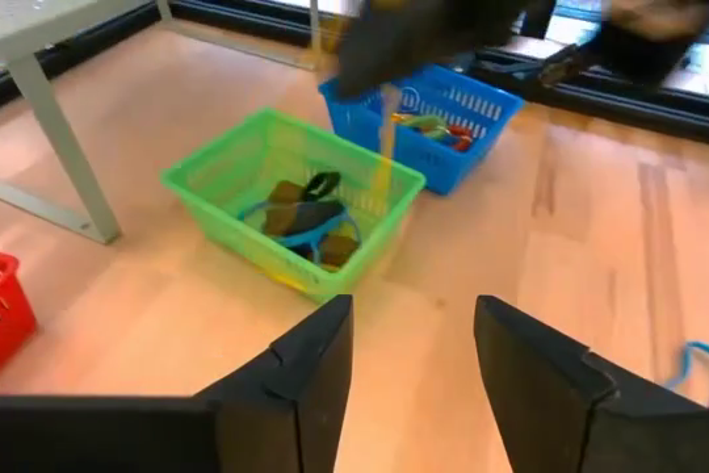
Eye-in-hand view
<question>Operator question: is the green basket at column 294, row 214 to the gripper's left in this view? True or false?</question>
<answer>true</answer>
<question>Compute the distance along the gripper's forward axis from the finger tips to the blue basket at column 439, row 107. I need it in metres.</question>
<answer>~0.351 m</answer>
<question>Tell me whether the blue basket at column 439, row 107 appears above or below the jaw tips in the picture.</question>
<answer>above</answer>
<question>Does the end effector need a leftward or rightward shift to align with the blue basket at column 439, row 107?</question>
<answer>right</answer>
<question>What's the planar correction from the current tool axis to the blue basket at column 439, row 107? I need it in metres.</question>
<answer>0.054 m to the right, then 0.036 m up</answer>
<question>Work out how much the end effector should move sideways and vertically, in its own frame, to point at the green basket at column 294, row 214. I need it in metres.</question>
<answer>0.070 m to the left, then 0.034 m down</answer>
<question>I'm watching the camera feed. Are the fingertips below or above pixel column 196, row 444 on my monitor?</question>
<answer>above</answer>
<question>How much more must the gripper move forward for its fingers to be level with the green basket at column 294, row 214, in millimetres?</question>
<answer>~206 mm</answer>
